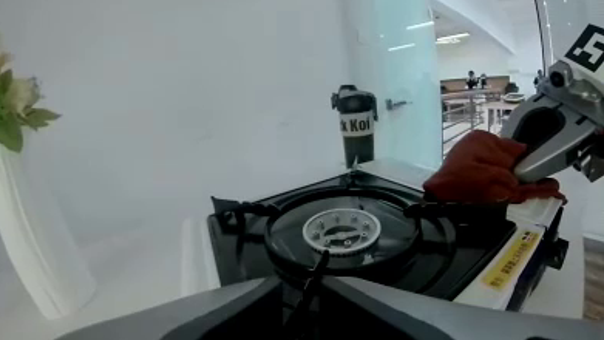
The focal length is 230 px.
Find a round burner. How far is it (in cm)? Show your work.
Pixel: (337, 232)
Edge pixels: (303, 232), (380, 232)
Size in pixels = 380 − 303 = 77 px
Actual size ≈ 6.6 cm
Distance from the camera = focal length × actual size / size in pixels = 230 × 6.6 / 77 = 19.7 cm
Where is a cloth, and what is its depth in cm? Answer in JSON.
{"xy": [475, 173], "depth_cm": 19.4}
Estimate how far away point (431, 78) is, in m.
1.821
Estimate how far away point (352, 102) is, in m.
0.506
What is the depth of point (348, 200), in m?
0.248
